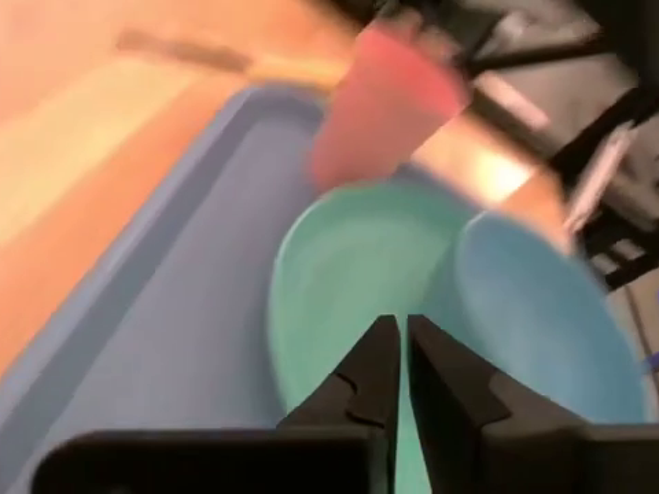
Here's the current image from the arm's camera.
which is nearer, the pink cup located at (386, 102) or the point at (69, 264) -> The point at (69, 264), I think.
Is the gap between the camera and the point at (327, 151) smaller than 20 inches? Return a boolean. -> true
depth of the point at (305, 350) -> It's about 9.5 inches away.
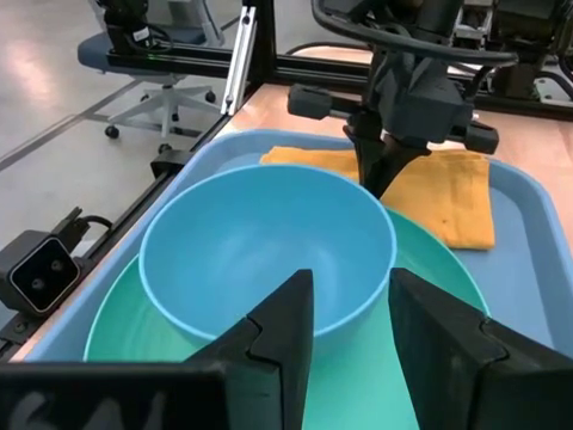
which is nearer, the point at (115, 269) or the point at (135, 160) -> The point at (115, 269), I think.
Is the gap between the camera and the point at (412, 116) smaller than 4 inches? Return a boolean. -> false
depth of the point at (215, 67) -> It's about 24.5 inches away.
